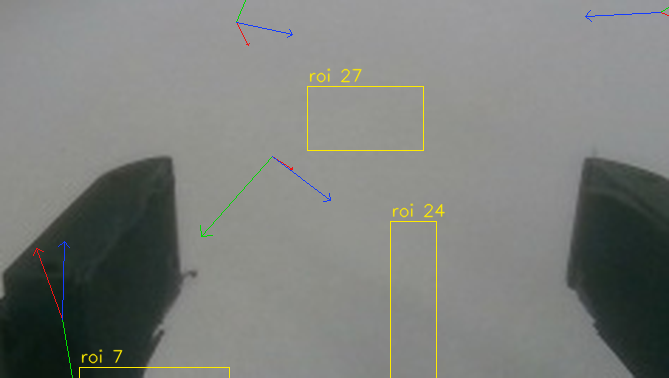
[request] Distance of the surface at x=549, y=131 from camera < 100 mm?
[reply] No.
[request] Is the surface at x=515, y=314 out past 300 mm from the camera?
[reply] No.
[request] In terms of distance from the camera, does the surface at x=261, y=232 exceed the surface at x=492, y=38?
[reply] No.
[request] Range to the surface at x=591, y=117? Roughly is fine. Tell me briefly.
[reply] 236 mm or so.
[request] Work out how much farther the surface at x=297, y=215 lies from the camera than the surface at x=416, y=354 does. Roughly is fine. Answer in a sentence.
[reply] That's about 41 mm.
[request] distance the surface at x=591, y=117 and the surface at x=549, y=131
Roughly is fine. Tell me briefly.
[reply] Around 18 mm, point to point.
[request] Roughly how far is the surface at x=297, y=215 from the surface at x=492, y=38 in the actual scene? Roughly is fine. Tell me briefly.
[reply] Approximately 130 mm.
